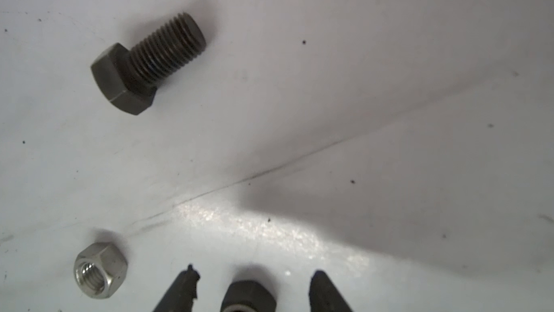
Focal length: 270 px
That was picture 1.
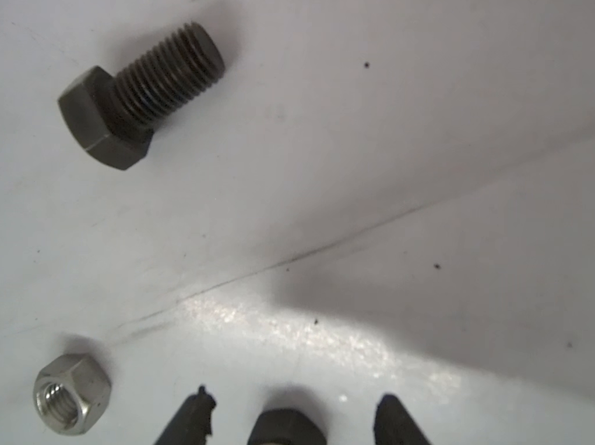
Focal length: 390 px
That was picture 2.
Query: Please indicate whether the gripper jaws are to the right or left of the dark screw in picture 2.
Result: right
